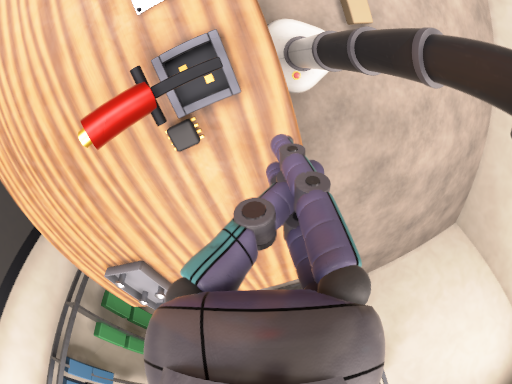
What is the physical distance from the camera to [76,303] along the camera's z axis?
1.235m

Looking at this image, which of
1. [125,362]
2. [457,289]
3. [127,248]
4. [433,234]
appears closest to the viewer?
[127,248]

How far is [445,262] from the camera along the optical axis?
7.477ft

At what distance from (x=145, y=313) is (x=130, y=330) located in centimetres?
42.4

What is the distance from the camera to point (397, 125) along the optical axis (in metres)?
1.344

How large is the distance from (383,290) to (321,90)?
3.176 meters

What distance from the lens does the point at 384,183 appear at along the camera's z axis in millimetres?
1711

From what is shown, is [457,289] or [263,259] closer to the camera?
[263,259]

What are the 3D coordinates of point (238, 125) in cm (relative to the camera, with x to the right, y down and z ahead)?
(-3.8, -14.6, 41.9)

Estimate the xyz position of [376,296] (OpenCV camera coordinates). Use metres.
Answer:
(1.972, 1.711, 2.529)

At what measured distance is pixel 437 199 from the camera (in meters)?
2.043

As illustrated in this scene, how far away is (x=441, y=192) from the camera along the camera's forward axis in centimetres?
196.9

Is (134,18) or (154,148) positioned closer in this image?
(134,18)

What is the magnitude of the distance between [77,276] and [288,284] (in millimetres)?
2874

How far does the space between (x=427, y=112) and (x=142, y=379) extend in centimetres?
491.3

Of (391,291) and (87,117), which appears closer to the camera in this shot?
(87,117)

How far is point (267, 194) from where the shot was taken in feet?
0.226

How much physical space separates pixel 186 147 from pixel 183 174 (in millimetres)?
90

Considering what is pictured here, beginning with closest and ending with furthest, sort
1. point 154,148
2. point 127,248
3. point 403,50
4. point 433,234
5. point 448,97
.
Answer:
1. point 403,50
2. point 154,148
3. point 127,248
4. point 448,97
5. point 433,234

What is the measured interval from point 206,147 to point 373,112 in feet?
4.632

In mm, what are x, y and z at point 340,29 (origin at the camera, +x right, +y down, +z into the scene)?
(545, -1049, 900)

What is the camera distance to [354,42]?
1.110 feet

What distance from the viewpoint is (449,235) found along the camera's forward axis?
2569mm
